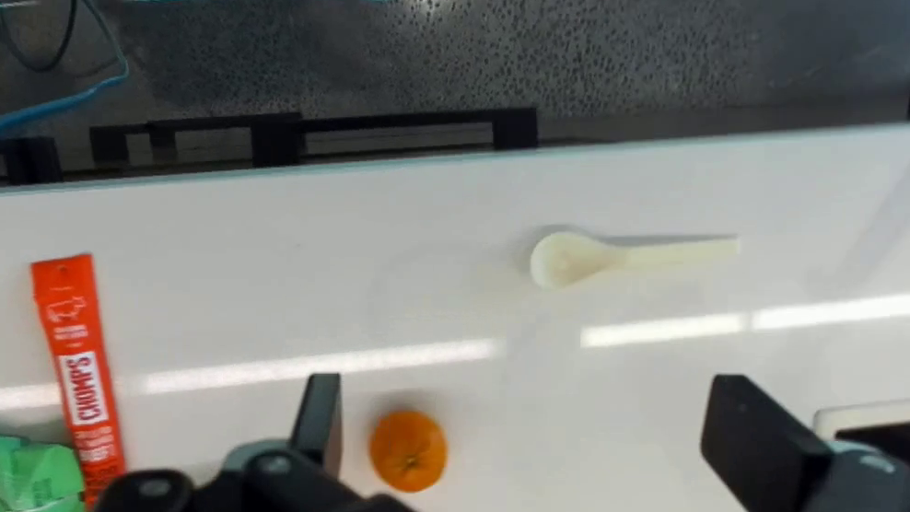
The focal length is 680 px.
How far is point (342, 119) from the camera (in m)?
0.504
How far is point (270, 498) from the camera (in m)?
0.108
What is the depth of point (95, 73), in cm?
116.7
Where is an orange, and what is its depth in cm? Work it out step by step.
Position in the image: (408, 449)
Opposite edges: (408, 408), (408, 492)
Apparent span = 492 - 408 = 84 px
Actual span ≈ 5.5 cm
Distance from the camera = focal length · actual span / apparent span = 680 · 5.5 / 84 = 44.5 cm
